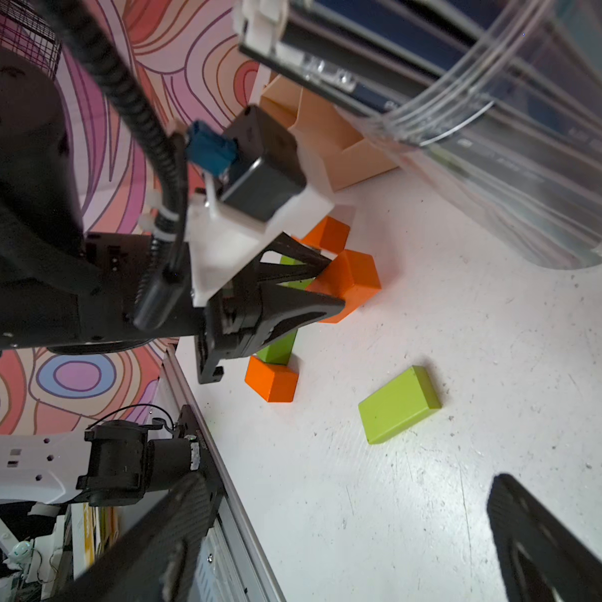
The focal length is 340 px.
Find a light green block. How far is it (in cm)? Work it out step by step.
Location: (399, 406)
Endpoints: (384, 386), (410, 426)
Apparent span = sqrt((410 - 384)^2 + (426 - 386)^2) = 48 px
Physical span: about 3.2 cm
Distance from the camera = focal length * physical span / apparent span = 340 * 3.2 / 48 = 22.7 cm
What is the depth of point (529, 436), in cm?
18.6
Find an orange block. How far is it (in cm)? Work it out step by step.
Location: (348, 281)
Endpoints: (329, 265), (359, 306)
Apparent span = sqrt((359 - 329)^2 + (306 - 265)^2) = 51 px
Physical span: about 3.8 cm
Distance from the camera = focal length * physical span / apparent span = 340 * 3.8 / 51 = 25.3 cm
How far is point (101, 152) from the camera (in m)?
0.576
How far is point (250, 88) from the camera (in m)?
0.670
